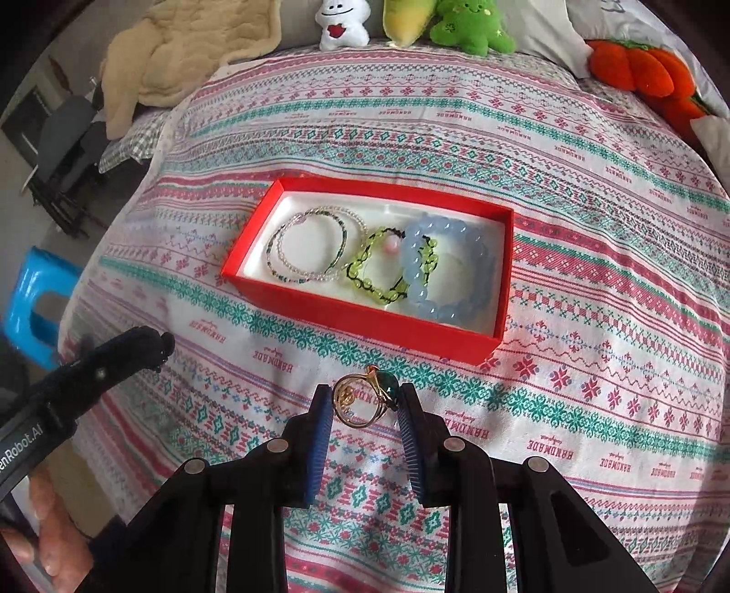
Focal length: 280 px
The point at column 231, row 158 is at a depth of 11.2 inches.
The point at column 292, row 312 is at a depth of 7.5 inches.
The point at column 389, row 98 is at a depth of 10.6 inches.
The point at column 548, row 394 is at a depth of 6.0 inches.
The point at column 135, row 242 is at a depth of 10.8 inches.
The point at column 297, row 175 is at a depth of 9.5 inches.
